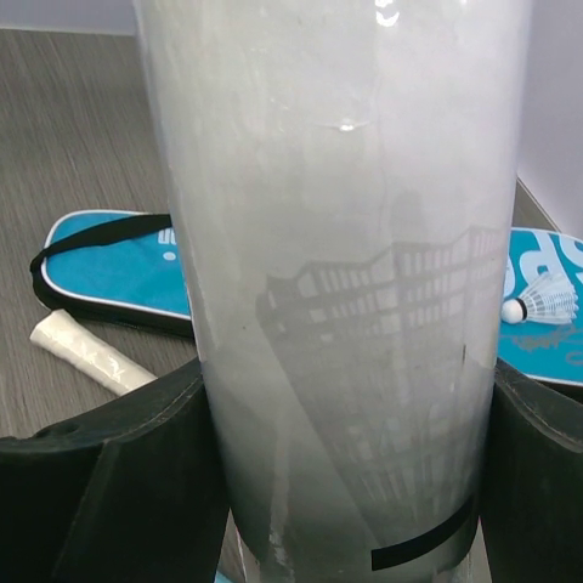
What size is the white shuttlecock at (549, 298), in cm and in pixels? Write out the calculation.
True size ≈ 6.5 cm
Edges: (515, 298), (576, 298)
Size in the image = 576 - 515 = 61 px
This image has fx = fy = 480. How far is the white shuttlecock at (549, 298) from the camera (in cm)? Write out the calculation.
Distance = focal length * true size / size in the image = 480 * 6.5 / 61 = 51.1 cm
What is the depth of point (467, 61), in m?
0.063
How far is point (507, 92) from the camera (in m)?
0.071
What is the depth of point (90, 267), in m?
0.381
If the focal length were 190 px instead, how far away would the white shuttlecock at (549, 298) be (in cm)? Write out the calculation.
Distance = focal length * true size / size in the image = 190 * 6.5 / 61 = 20.2 cm
